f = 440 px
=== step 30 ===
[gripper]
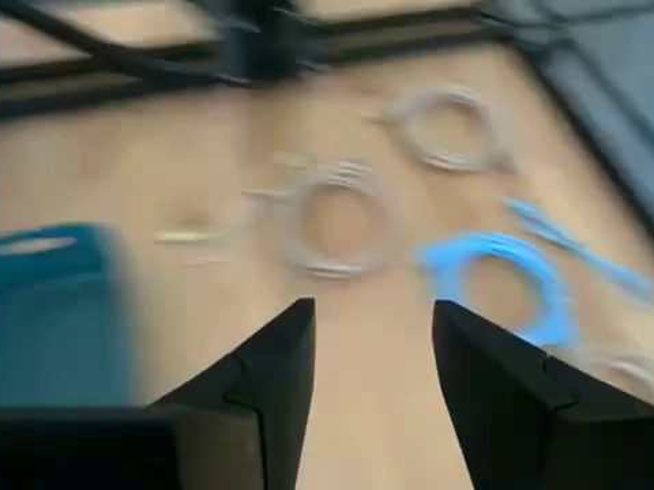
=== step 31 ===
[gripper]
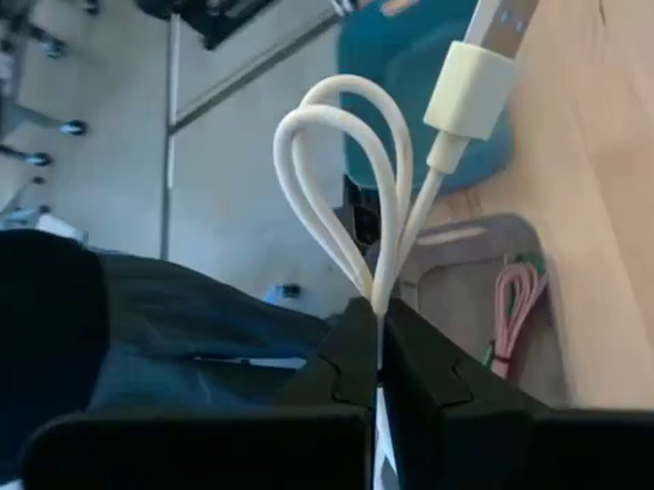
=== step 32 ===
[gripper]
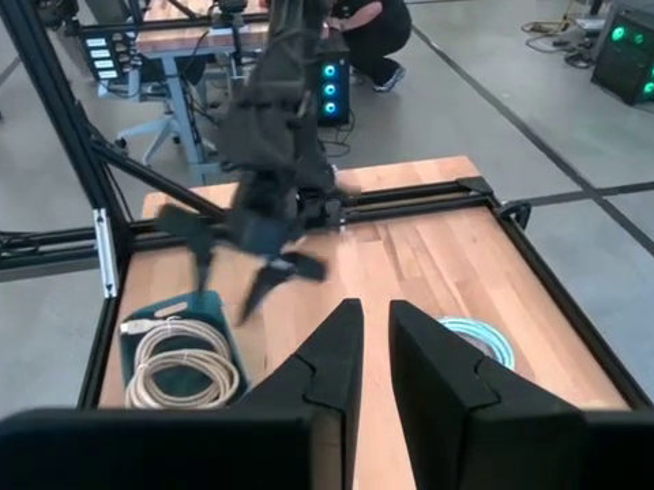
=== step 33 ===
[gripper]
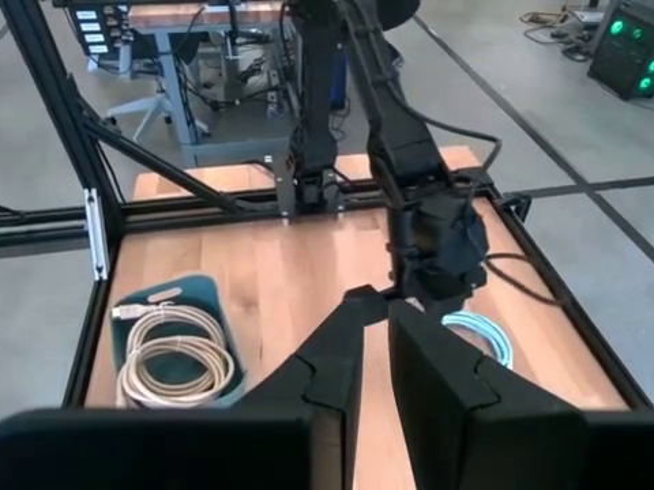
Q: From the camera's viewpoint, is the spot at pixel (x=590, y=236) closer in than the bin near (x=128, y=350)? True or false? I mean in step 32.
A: False.
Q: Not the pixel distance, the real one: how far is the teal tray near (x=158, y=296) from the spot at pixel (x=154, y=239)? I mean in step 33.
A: Around 23.8 centimeters.
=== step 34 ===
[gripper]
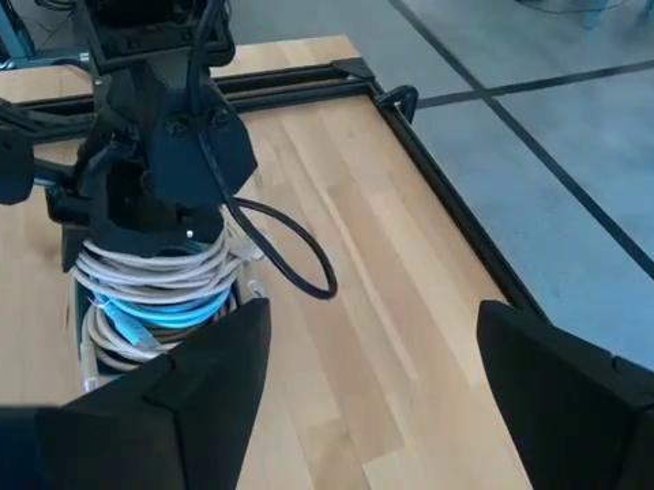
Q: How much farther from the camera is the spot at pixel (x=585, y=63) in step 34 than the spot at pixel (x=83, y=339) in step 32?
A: 85.3 centimeters.
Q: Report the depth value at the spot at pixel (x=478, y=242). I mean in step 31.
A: Around 38.2 centimeters.
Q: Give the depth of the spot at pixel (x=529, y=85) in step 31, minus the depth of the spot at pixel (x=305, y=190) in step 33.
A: -43.8 centimeters.
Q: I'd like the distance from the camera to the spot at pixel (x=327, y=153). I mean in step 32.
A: Around 270.7 centimeters.
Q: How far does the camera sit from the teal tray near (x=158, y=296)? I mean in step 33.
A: Around 60.9 centimeters.
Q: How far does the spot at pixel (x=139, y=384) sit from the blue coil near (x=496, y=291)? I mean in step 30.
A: Around 36.2 centimeters.
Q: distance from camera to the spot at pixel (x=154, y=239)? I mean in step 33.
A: Around 81.6 centimeters.
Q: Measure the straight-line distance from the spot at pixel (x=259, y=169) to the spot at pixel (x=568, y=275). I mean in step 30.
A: Around 36.8 centimeters.
